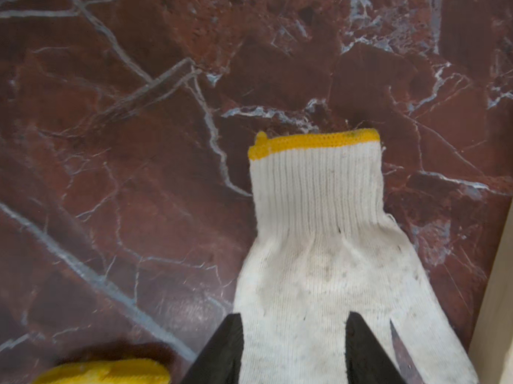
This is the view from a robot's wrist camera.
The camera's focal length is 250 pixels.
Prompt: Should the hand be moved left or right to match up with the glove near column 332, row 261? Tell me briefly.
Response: The glove near column 332, row 261 lies to the gripper's right.

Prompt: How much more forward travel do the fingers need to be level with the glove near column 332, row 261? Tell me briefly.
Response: The axial distance from the jaws to the glove near column 332, row 261 is 4.3 cm.

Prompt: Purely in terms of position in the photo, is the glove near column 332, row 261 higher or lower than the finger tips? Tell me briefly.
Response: The glove near column 332, row 261 is higher in the photo.

